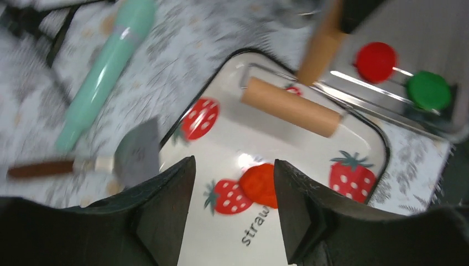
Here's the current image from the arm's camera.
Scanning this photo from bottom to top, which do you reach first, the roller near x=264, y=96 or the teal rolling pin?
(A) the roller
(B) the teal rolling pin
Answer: (A) the roller
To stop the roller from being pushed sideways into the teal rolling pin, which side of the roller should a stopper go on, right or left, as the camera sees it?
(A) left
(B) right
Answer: (A) left
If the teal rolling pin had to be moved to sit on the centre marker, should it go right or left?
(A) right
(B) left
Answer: (A) right
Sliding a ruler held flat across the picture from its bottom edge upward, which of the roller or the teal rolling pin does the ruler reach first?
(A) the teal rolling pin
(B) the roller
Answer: (B) the roller
